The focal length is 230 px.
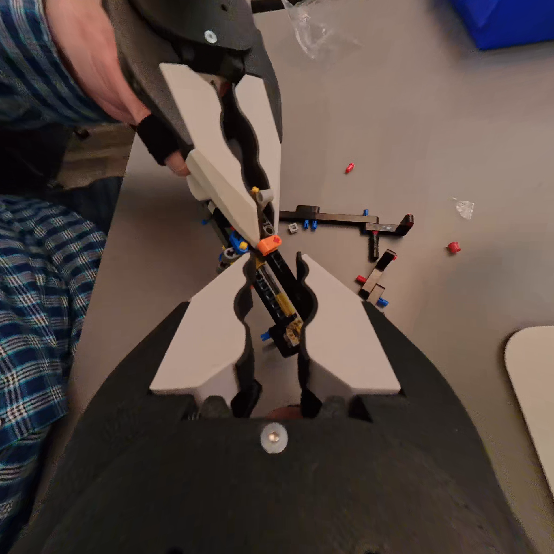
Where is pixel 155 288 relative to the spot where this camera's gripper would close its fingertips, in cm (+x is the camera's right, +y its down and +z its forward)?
(-11.9, 2.6, 7.3)

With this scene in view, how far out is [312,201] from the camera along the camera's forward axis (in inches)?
9.55

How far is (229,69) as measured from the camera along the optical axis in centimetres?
14.0

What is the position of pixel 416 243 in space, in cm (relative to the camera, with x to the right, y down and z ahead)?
(12.8, -3.1, 21.3)

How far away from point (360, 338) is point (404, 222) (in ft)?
0.54

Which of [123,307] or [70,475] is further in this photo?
[123,307]

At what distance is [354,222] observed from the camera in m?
0.22

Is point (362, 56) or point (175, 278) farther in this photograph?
point (362, 56)

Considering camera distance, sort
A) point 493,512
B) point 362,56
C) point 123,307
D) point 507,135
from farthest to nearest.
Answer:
point 362,56
point 507,135
point 123,307
point 493,512

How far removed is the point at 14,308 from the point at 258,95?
0.23 m

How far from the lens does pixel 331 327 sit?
0.269ft

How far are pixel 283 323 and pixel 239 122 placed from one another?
13.0 centimetres

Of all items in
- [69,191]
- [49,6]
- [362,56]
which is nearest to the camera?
[49,6]

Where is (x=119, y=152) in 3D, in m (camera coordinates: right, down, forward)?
(-0.897, -0.711, 1.327)

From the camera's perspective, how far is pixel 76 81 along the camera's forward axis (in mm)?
166

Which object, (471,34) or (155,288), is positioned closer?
(155,288)

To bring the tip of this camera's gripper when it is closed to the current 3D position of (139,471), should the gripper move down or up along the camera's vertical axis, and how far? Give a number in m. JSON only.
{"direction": "down", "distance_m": 0.052}

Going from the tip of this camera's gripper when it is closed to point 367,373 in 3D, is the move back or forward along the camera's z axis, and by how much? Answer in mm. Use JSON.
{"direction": "back", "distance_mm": 86}

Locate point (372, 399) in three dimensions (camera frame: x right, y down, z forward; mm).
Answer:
(25, 32, 61)

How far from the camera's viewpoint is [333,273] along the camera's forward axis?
212mm

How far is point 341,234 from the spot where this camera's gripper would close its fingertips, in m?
0.10

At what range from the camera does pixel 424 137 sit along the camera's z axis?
25.7 cm

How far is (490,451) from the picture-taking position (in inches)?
6.09

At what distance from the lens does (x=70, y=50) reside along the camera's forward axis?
0.15 metres

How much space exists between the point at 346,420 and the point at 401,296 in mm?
172

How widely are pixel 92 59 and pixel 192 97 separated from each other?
8.0cm

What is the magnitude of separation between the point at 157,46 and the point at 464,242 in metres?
0.26
